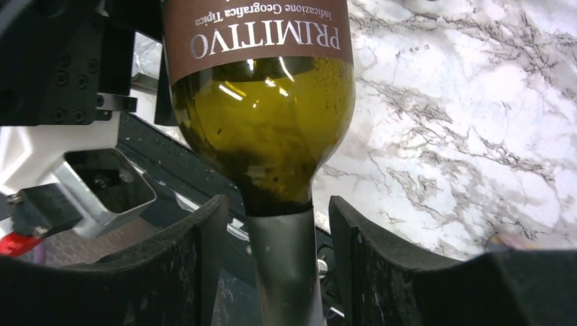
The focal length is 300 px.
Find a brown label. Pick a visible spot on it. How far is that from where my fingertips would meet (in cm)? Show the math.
Where the fingertips would meet: at (279, 202), depth ≈ 14.9 cm
Brown label: at (221, 32), depth ≈ 9.6 cm
Ahead = object depth − fingertip depth = 9.6 − 14.9 = -5.3 cm
Right of the fingertips ≈ -1.7 cm
Down from the fingertips ≈ -6.2 cm
Total distance = √(ahead² + right² + down²) = √((-5.3)² + (-1.7)² + (-6.2)²) = 8.3 cm
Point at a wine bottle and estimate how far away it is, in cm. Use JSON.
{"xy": [259, 54], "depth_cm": 9.6}
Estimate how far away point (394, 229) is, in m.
0.39
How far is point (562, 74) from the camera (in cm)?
35.6
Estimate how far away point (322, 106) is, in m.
0.11
